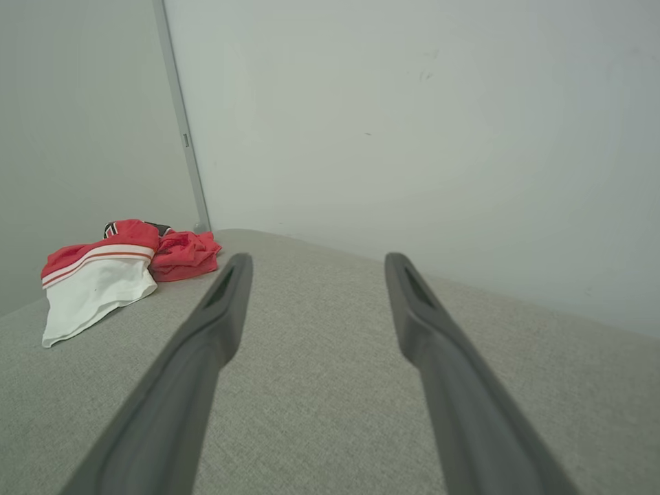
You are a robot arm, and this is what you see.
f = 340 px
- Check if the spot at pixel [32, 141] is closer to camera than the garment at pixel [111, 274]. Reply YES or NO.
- NO
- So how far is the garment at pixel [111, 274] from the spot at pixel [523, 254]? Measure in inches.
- 24 inches
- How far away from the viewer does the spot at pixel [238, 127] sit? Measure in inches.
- 34 inches
